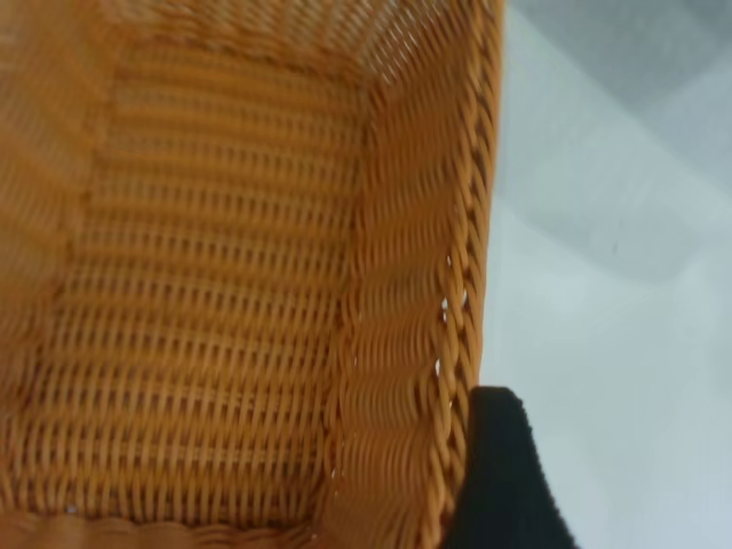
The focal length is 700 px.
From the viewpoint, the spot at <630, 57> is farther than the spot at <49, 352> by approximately 14.2 cm.
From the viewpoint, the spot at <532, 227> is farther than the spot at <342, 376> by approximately 7.4 cm.
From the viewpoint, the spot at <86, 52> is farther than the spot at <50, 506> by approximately 4.3 cm.
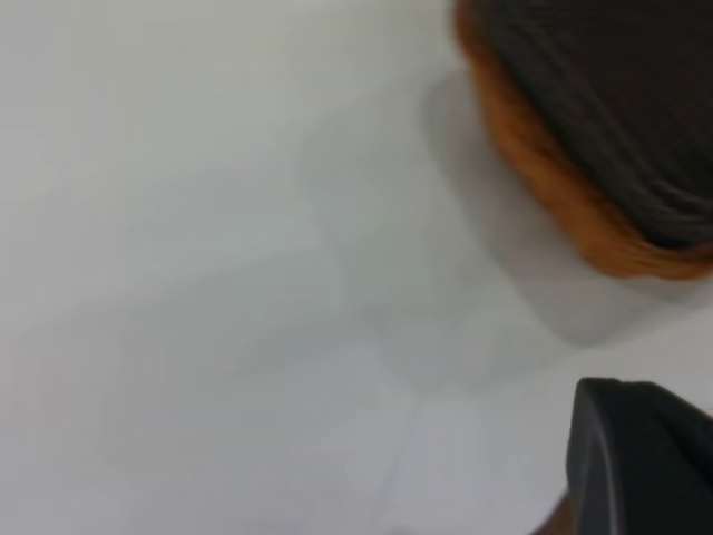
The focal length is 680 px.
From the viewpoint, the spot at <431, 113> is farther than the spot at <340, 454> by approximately 8.1 cm.
